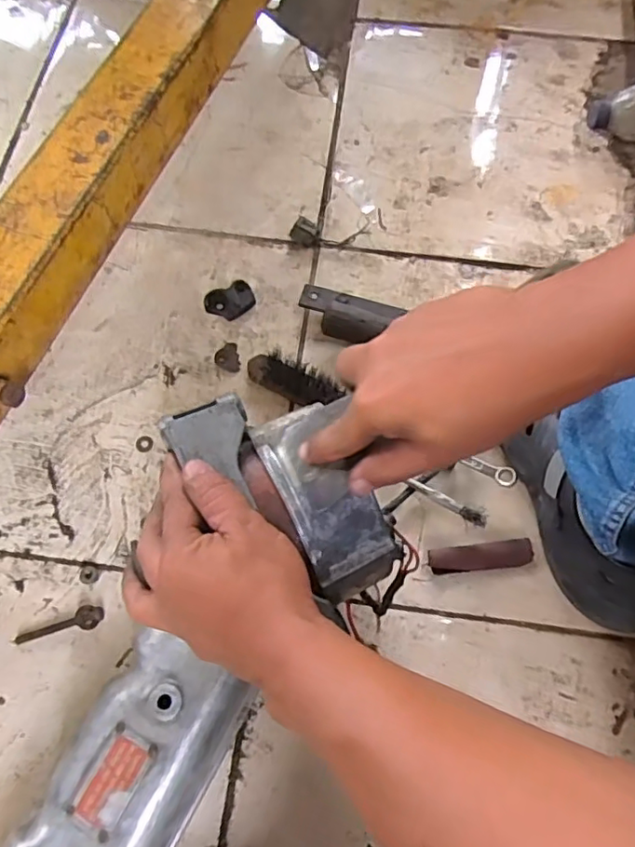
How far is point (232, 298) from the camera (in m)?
0.662
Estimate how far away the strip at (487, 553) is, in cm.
56.8
